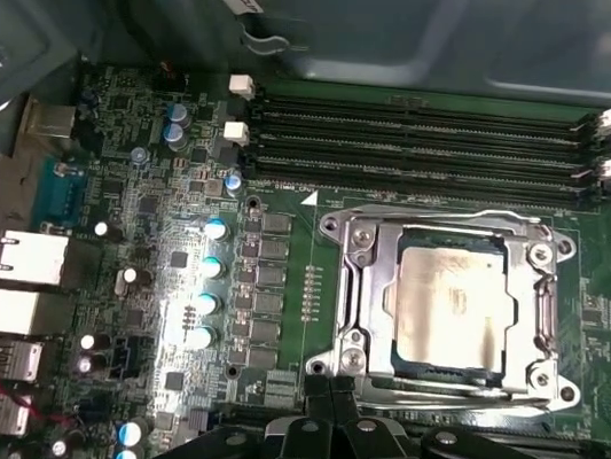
From the lens, the point at x=343, y=244 is about 17.9 cm away.
From the lens, the point at x=501, y=154 is about 18.8 cm away.
A straight line from the point at x=470, y=378 to the point at x=539, y=424 would be 3.1 cm long.
From the point at x=92, y=440 to the point at x=343, y=244 it is 11.9 cm.
The point at x=92, y=8 lies at a distance from the point at x=501, y=154 of about 16.3 cm.
From the lens, the point at x=52, y=22 is about 13.2 cm away.
